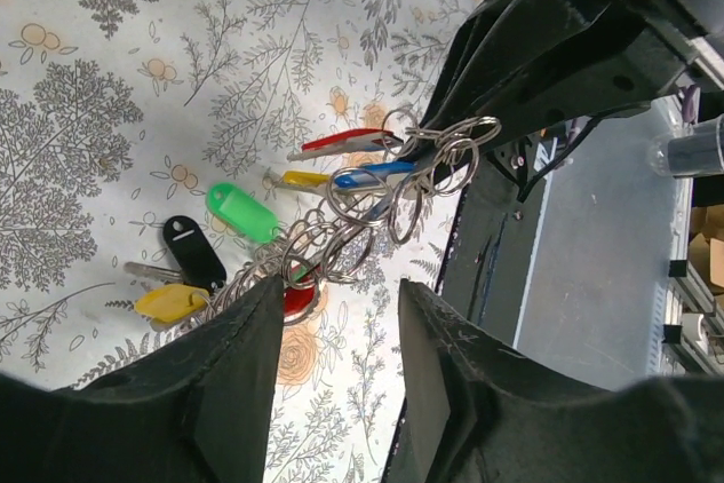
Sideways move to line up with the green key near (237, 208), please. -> It comes to 6.5 centimetres to the left.
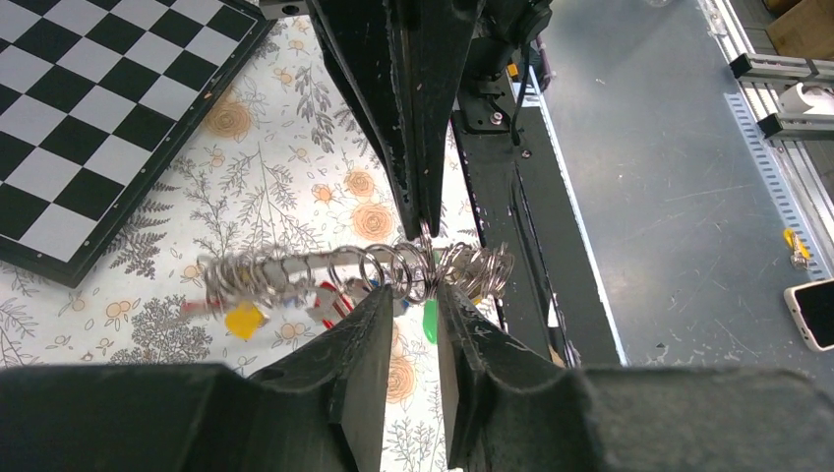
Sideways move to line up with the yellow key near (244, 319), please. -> It comes to 14.1 centimetres to the left.
